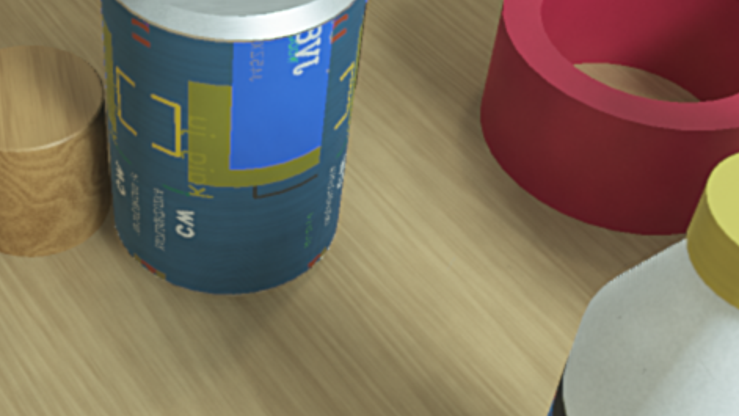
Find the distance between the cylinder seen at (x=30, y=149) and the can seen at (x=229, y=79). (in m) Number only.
0.075
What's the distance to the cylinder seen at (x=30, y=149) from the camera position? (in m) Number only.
0.354
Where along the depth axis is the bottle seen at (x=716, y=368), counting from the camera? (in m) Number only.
0.230
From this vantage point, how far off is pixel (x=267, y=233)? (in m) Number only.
0.364
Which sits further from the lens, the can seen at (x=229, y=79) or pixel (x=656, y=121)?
pixel (x=656, y=121)
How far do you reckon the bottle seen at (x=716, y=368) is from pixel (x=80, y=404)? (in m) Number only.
0.192
